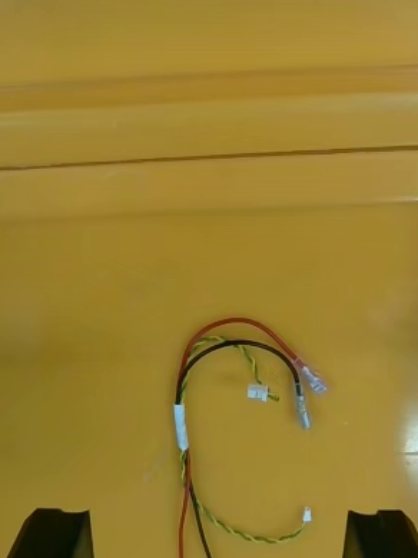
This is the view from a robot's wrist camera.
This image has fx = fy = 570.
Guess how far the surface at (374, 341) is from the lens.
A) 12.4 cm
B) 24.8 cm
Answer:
B
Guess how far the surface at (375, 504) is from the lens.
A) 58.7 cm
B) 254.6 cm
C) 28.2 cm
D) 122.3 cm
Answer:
C
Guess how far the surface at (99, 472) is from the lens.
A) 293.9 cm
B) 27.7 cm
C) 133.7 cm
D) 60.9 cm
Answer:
B
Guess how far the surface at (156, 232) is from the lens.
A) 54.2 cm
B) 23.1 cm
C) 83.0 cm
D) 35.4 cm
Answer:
B
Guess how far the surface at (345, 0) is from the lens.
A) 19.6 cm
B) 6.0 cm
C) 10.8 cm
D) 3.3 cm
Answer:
A
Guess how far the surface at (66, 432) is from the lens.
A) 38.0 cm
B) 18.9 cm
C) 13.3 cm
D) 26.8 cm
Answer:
D
